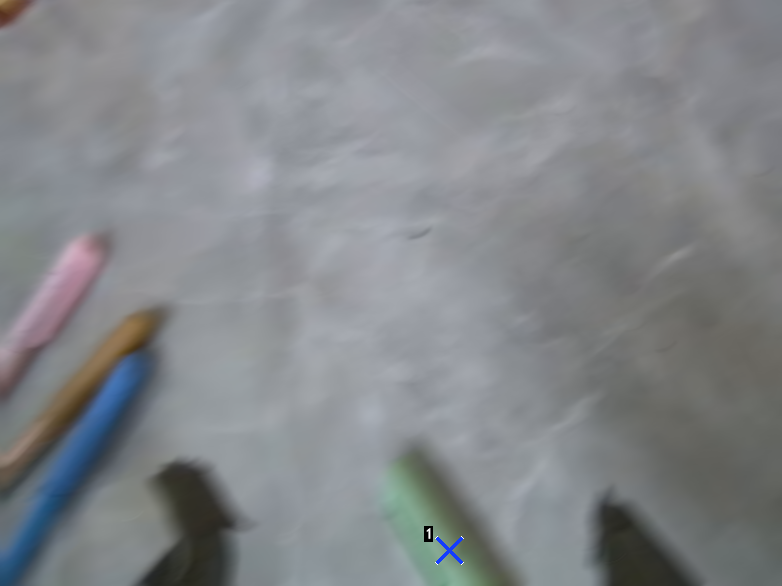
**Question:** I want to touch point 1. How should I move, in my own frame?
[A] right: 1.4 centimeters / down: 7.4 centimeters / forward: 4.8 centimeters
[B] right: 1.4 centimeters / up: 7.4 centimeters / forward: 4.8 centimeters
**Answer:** A

